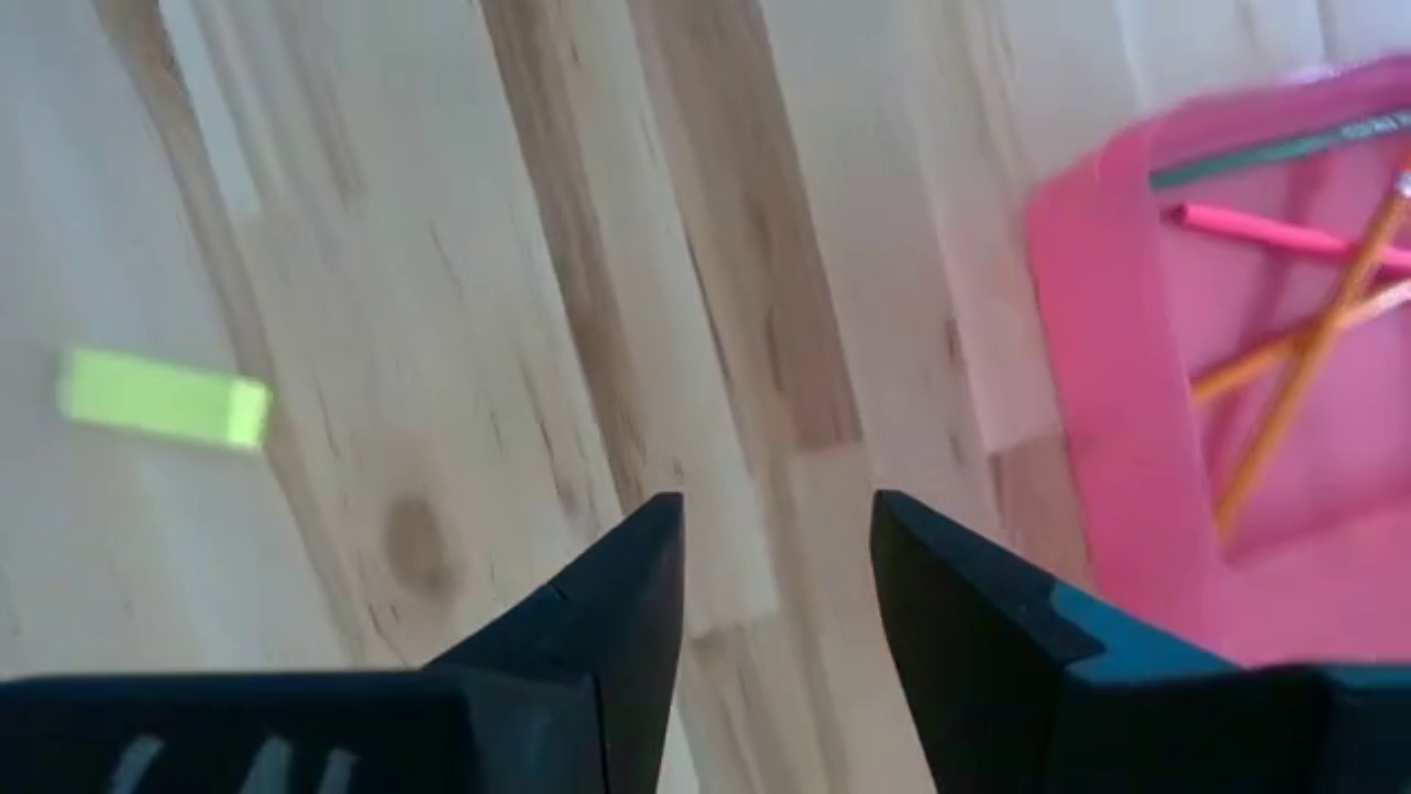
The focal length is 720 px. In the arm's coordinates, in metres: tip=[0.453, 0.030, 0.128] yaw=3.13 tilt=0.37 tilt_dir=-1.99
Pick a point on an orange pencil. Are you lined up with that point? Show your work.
Orange pencil: at (1231, 503)
Spot straight below the gripper: (693, 448)
Offset right in the picture ~ 0.218 m
Offset up in the picture ~ -0.024 m
Picture right, in the arm's axes = (cos(yaw), sin(yaw)) = (cos(3.13), sin(3.13)) = (-1.000, 0.012)
Picture up, in the arm's axes = (-sin(yaw), cos(yaw)) = (-0.012, -1.000)
Move = offset right * picture right + offset up * picture up = 0.218 * (-1.000, 0.012) + (-0.024) * (-0.012, -1.000) = (-0.218, 0.027) m
New position = tip + move = (0.453, 0.030) + (-0.218, 0.027) = (0.235, 0.057) m
Distance to move = sqrt((-0.218)**2 + 0.027**2) = 0.220 m
Lined up (within 0.02 m)? 0.220 >= 0.02, so no
